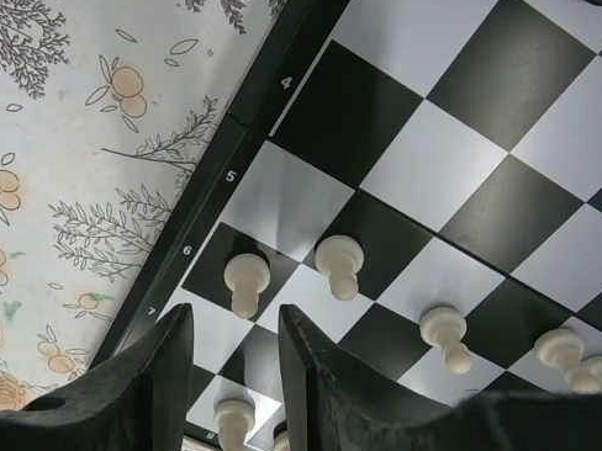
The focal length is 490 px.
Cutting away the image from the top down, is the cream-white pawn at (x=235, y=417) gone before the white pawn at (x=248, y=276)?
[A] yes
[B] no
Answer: [B]
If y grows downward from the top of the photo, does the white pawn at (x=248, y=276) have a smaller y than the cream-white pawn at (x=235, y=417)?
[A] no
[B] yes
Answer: [B]
